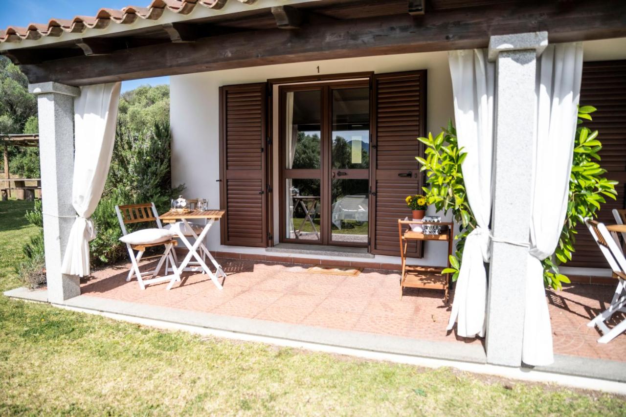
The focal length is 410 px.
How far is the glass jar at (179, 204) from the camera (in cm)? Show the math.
Opposite edges: (170, 209), (189, 209)
Real size ≈ 22.7 cm
Size in the image = 189 − 170 = 19 px
Depth = focal length × real size / size in the image = 410 × 22.7 / 19 = 489.8 cm
